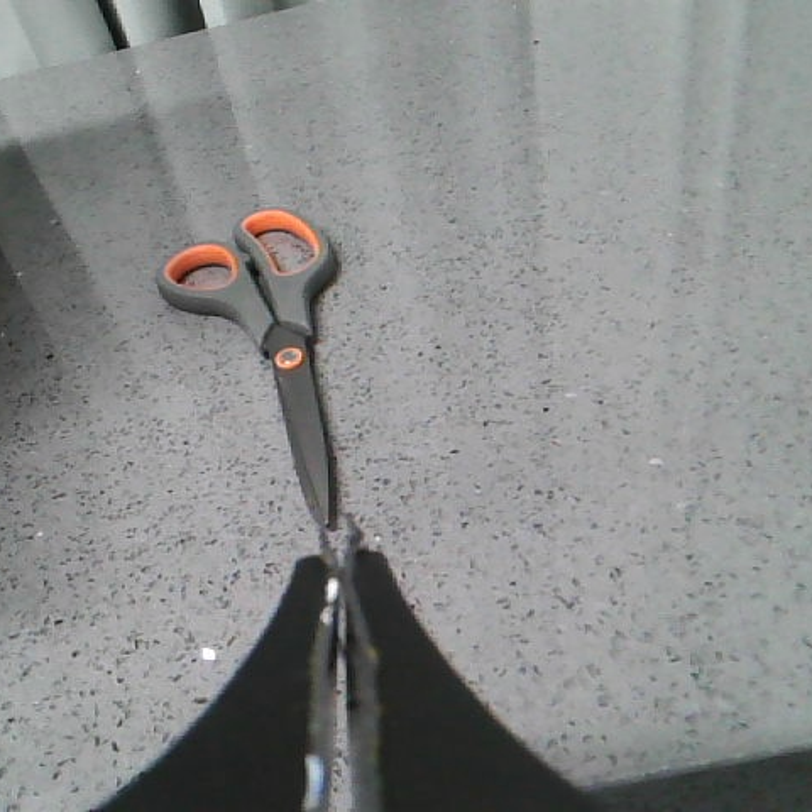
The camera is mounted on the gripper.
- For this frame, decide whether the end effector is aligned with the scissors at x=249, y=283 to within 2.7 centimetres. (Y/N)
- N
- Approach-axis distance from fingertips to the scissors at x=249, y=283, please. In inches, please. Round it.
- 10 inches
